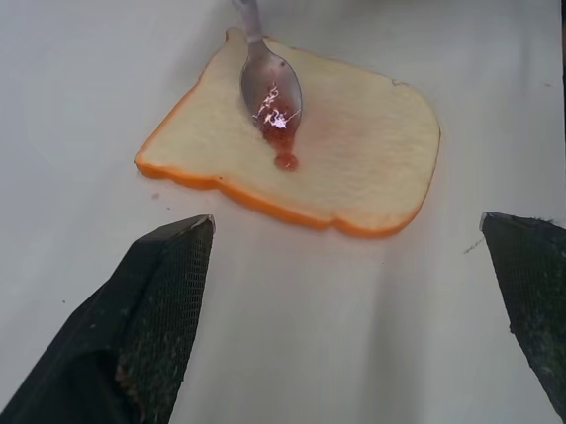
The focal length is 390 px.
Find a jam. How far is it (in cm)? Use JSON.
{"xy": [275, 115], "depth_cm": 19.0}
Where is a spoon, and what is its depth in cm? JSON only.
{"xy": [267, 71], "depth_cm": 19.4}
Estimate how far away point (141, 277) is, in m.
0.066
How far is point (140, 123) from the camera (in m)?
0.213
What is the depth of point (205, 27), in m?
0.257
